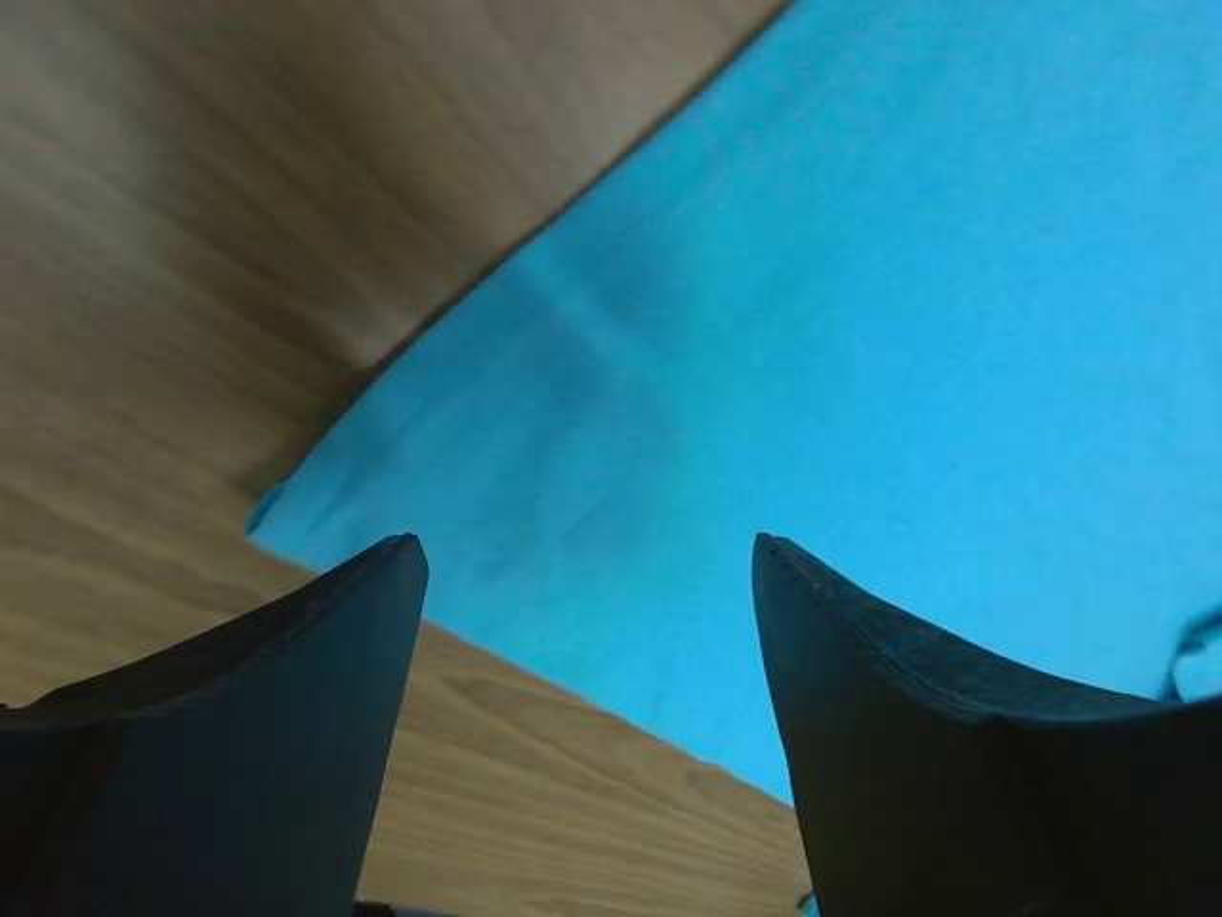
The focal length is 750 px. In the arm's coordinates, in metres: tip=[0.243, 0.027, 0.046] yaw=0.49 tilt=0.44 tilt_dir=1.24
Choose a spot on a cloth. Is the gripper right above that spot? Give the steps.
Cloth: at (884, 314)
Where the gripper would land: (541, 457)
Error right in the picture ~ 0.089 m
Error up in the picture ~ 0.024 m
Picture right, in the arm's axes = (cos(yaw), sin(yaw)) = (cos(0.49), sin(0.49)) = (0.882, 0.471)
Picture up, in the arm's axes = (-sin(yaw), cos(yaw)) = (-0.471, 0.882)
Move = error right * picture right + error up * picture up = 0.089 * (0.882, 0.471) + 0.024 * (-0.471, 0.882) = (0.067, 0.063) m
New position = tip + move = (0.243, 0.027) + (0.067, 0.063) = (0.310, 0.090) m
Distance to move = sqrt(0.067**2 + 0.063**2) = 0.092 m
Lined up (within 0.02 m)? 0.092 >= 0.02, so no
